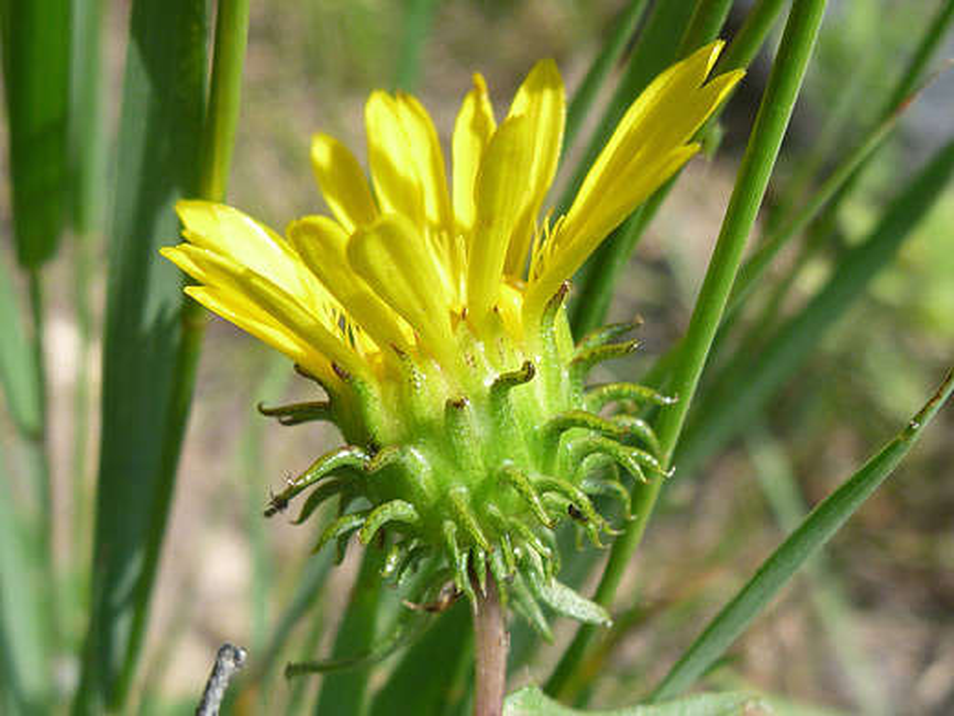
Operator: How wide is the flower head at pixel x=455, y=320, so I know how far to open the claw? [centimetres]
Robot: 2.3
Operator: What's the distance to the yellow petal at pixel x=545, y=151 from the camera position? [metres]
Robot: 0.076
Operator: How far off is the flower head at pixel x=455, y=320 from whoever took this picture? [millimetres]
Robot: 72
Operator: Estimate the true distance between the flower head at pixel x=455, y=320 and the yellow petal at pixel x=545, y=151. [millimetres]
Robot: 10
